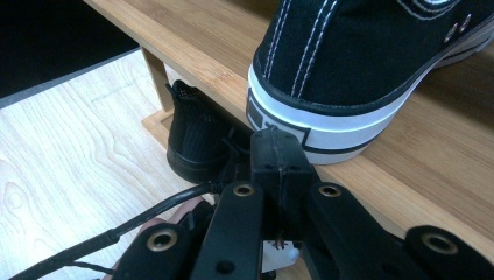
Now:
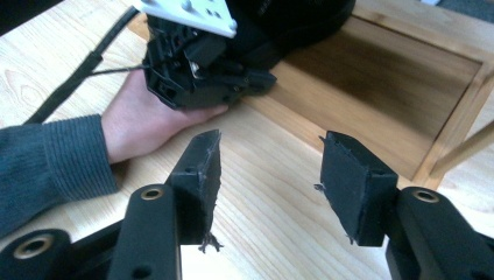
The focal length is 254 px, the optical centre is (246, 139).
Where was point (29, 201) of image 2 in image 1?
out of view
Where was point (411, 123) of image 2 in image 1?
out of view
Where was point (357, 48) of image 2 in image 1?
hidden
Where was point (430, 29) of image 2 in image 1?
hidden
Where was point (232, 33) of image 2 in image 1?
[291, 260]
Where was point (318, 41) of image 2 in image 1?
hidden
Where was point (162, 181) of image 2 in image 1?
out of view
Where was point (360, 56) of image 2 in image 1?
hidden
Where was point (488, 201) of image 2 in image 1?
out of view
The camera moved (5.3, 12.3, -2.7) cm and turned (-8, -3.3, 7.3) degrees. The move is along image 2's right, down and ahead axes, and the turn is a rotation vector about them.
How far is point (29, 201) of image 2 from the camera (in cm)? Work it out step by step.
Match in image 1: out of view, so can't triangulate
Depth by eye: about 21.6 cm
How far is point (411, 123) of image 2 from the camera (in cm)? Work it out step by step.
Match in image 1: out of view, so can't triangulate
Depth by eye: about 26.7 cm
